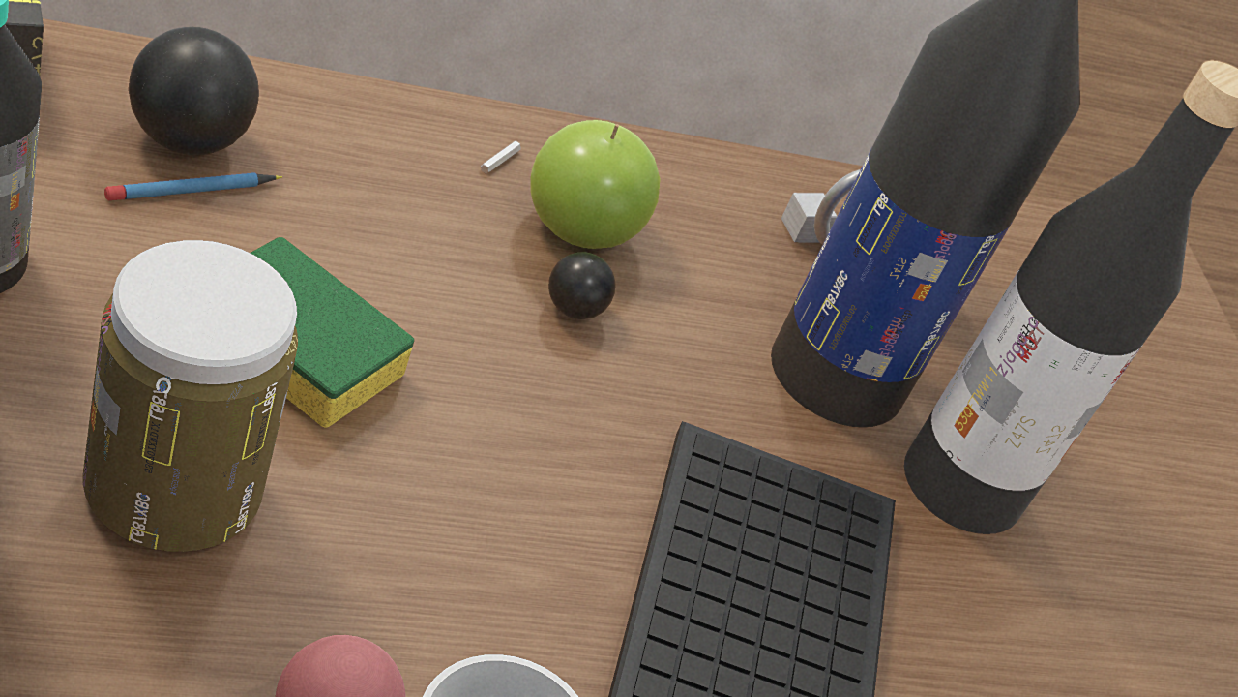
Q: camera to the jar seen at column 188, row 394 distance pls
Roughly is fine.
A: approximately 29 inches
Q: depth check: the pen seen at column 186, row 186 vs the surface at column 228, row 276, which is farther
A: the pen seen at column 186, row 186
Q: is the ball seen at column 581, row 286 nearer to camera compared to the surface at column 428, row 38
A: yes
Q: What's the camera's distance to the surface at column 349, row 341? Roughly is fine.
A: approximately 35 inches
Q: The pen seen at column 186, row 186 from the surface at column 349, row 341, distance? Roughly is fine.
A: approximately 6 inches
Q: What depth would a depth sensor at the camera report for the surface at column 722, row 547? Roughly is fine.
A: approximately 35 inches
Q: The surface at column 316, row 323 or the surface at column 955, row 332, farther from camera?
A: the surface at column 955, row 332
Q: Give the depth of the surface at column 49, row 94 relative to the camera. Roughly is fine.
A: approximately 40 inches
